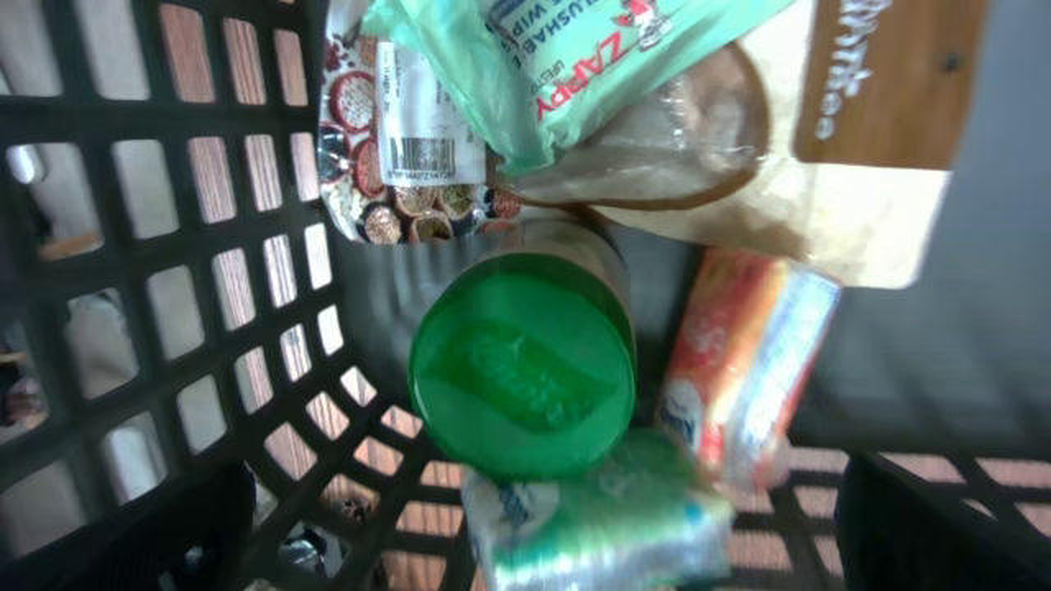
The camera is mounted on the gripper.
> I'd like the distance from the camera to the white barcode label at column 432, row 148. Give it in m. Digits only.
0.188
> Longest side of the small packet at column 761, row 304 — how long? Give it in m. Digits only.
0.070
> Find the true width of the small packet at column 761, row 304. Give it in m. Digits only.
0.045
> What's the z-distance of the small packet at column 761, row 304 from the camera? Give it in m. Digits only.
0.165
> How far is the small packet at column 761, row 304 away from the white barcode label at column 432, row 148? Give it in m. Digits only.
0.122
